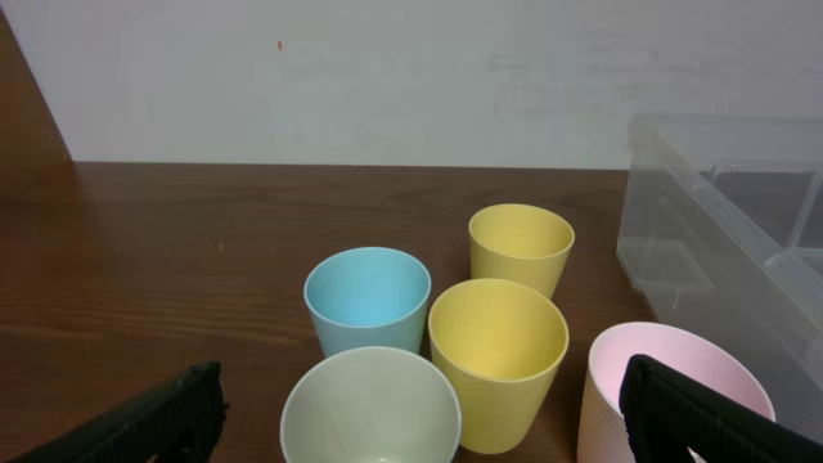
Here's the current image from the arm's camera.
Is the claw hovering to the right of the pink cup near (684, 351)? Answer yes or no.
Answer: no
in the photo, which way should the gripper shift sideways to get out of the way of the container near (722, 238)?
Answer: left
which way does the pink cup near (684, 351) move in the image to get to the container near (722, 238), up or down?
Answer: up
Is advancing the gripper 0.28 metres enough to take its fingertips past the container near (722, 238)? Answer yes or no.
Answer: yes
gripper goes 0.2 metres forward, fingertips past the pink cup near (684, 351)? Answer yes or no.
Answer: yes
